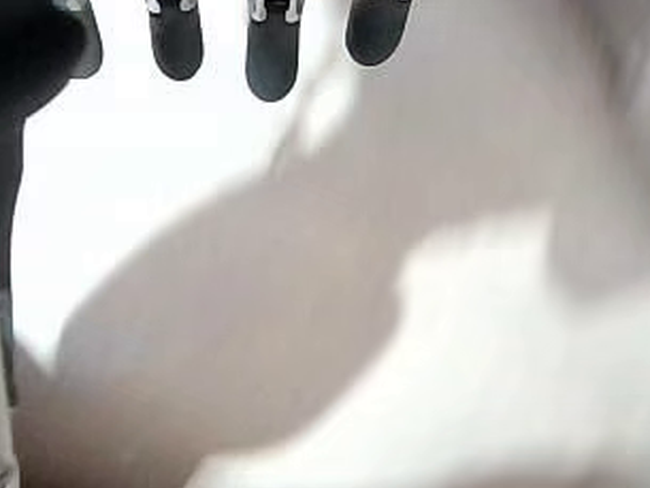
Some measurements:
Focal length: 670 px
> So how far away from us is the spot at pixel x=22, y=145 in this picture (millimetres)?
It's roughly 79mm from the lens.
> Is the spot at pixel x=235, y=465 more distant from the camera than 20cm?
Yes.
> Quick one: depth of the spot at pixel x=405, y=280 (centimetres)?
It's about 39.9cm away.
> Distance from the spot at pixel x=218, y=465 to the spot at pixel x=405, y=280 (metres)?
roughly 0.153m
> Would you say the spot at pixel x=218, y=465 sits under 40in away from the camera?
Yes.
